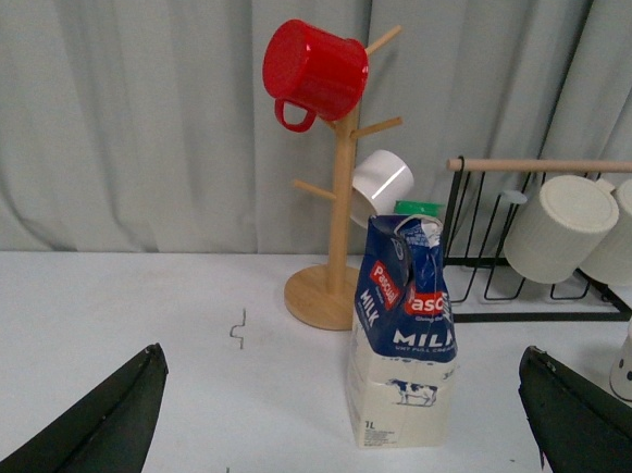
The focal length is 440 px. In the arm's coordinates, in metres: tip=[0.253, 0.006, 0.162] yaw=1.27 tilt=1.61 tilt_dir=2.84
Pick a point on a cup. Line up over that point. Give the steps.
Cup: at (314, 71)
Spot straight below the gripper: below the image
Error right in the image ≈ 0.007 m
Error up in the image ≈ 0.301 m
Image right, in the arm's axes = (cos(yaw), sin(yaw)) = (cos(1.27), sin(1.27)) = (0.296, 0.955)
Image up, in the arm's axes = (-sin(yaw), cos(yaw)) = (-0.955, 0.296)
Move = error right × image right + error up × image up = 0.007 × (0.296, 0.955) + 0.301 × (-0.955, 0.296) = (-0.285, 0.096) m
Goal = tip + move = (0.253, 0.006) + (-0.285, 0.096) = (-0.032, 0.102) m
Length of the move = √((-0.285)² + 0.096²) = 0.301 m
Lined up already (within 0.02 m)? 0.301 ≥ 0.02, so no
